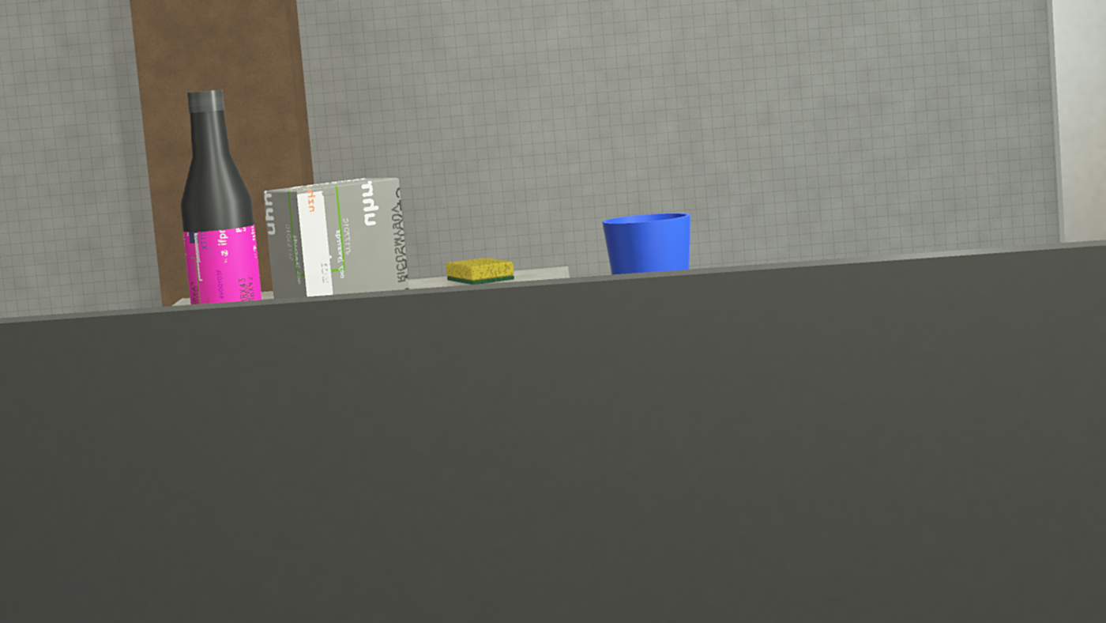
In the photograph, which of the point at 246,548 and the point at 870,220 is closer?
the point at 246,548

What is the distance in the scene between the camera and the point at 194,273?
1.797 meters

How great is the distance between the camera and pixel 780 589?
874 millimetres

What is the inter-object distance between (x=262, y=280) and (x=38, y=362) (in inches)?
111.86

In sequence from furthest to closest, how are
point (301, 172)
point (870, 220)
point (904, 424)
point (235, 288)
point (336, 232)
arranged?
point (870, 220), point (301, 172), point (235, 288), point (336, 232), point (904, 424)

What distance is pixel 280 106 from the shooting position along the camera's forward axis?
3.677 m

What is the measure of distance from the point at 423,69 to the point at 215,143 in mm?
2607

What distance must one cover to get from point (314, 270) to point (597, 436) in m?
0.467

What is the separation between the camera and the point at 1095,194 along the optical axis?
10.132 ft

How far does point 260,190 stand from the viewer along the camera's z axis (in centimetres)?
370.0

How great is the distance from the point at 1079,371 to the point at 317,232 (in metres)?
0.581

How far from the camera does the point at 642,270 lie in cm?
166.1

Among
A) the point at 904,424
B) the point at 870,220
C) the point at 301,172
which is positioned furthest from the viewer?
the point at 870,220

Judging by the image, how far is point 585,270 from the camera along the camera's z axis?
14.530ft

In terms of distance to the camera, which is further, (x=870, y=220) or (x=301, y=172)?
(x=870, y=220)

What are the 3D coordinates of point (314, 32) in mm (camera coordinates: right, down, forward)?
(-487, -571, 4363)

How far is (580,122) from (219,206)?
8.682 feet

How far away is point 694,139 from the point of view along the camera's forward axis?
173.12 inches

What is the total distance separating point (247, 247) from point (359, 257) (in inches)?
19.45

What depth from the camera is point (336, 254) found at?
51.77 inches

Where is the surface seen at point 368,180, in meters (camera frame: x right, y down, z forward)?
(-0.116, -0.082, 1.340)

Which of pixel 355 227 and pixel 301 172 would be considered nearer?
pixel 355 227

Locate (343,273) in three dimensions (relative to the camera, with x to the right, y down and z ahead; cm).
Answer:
(-13.0, -2.3, 131.9)
